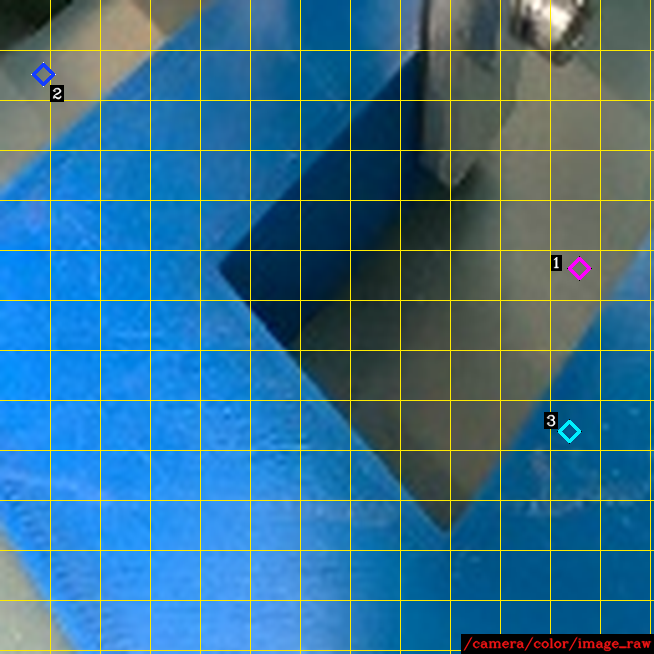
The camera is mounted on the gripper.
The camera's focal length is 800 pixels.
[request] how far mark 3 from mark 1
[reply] about 50 millimeters
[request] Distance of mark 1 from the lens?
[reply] about 141 millimeters
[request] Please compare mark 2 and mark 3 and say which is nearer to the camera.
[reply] mark 3
